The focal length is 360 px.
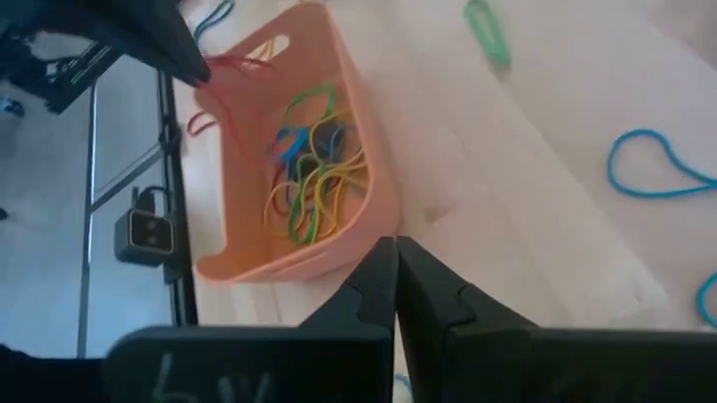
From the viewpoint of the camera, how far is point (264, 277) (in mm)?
237

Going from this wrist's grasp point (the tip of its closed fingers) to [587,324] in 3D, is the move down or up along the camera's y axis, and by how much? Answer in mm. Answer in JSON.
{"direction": "down", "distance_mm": 50}

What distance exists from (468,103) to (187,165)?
32.3 centimetres

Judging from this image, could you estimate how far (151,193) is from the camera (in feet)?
1.32

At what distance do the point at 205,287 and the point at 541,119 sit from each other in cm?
31.9

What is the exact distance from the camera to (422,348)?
7.7 centimetres

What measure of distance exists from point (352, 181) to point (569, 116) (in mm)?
160

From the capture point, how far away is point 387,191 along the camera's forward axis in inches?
9.36

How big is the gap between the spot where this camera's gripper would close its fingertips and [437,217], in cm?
15.8

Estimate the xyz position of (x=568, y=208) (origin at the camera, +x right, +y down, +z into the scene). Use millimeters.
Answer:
(130, 5, 222)

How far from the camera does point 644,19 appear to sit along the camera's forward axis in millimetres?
239

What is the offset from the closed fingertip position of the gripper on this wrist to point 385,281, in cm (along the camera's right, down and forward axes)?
(-0.4, -0.1, -3.0)

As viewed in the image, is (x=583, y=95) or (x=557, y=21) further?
(x=557, y=21)

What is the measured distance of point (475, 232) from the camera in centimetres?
24.4

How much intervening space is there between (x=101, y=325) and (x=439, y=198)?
1.91m

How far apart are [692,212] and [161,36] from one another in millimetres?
297

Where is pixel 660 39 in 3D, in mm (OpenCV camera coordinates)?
(194, -103, 230)

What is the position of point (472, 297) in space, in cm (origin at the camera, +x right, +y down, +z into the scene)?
(2.3, 1.9, 7.2)

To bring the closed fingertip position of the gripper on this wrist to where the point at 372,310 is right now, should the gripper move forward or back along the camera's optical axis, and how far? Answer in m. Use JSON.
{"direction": "back", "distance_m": 0.044}

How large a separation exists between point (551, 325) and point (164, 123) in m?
0.47

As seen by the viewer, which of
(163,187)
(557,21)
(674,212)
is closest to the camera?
(674,212)

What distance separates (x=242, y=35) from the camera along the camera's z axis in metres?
0.46

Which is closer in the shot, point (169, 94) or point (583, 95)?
point (583, 95)

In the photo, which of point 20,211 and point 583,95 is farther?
point 20,211

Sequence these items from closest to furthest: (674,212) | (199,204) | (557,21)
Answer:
(674,212), (557,21), (199,204)

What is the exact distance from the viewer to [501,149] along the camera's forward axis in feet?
0.84

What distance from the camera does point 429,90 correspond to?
300 millimetres
